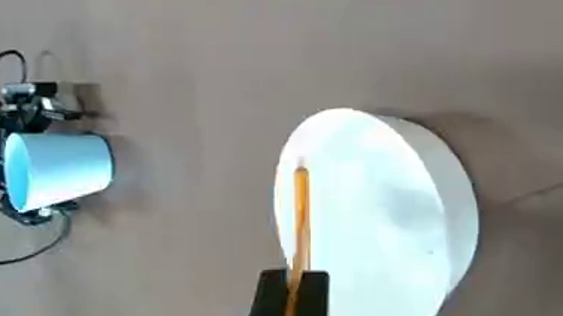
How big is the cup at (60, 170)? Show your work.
Actual size ≈ 10.1 cm
Edges: (4, 173), (112, 168)
Size in pixels = √((112 - 4)² + (173 - 168)²) = 108 px
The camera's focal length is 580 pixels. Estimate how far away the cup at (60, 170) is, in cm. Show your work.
Distance from the camera = focal length · actual size / size in pixels = 580 · 10.1 / 108 = 54.2 cm
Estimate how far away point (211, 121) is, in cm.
45.0
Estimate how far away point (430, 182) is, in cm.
26.6
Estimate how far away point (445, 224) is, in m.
0.263
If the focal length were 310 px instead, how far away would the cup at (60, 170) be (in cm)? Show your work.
Distance from the camera = focal length · actual size / size in pixels = 310 · 10.1 / 108 = 29.0 cm
